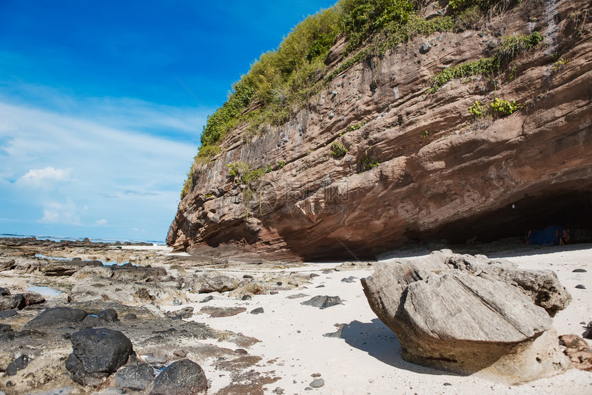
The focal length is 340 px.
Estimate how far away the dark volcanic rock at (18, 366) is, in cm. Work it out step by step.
Edge pixels: (6, 374), (28, 357)
Real size ≈ 35.8 cm
Size in pixels = √((28 - 6)² + (374 - 357)²) = 28 px
Depth = focal length × real size / size in pixels = 340 × 35.8 / 28 = 434.7 cm
